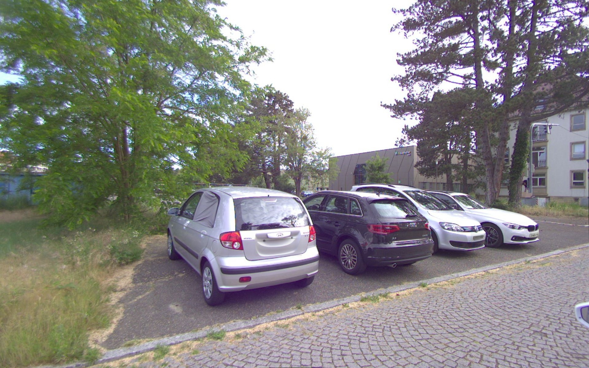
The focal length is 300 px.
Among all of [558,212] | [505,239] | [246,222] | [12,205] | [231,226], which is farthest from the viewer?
[558,212]

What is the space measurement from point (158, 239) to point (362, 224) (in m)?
5.26

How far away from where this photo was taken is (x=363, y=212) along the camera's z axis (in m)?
5.29

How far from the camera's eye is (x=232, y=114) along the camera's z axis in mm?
9346

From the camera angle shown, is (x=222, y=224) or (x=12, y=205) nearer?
(x=222, y=224)

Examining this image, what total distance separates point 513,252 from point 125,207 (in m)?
9.91

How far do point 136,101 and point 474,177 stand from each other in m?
53.4

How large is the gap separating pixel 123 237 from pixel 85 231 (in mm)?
1395

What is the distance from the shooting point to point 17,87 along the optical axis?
7704mm

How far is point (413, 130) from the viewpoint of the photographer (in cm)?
1829

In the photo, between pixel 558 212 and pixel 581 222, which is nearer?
pixel 581 222

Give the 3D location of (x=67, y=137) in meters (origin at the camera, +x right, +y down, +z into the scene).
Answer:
(-5.11, -1.04, 6.74)

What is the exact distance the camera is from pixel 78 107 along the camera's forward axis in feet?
19.8

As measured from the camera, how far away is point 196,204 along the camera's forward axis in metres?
4.73

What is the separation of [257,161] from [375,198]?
44771 millimetres

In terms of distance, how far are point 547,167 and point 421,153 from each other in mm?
16911

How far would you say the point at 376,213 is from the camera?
16.7 ft

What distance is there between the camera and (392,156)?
63609mm

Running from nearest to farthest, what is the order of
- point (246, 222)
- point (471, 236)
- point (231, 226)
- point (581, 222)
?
point (231, 226), point (246, 222), point (471, 236), point (581, 222)

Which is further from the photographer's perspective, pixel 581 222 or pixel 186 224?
pixel 581 222

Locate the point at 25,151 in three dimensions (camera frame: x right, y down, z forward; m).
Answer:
(-5.37, -0.67, 5.98)

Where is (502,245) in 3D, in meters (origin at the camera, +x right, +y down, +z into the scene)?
(5.69, 1.58, 8.37)

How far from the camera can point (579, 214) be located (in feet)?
54.5
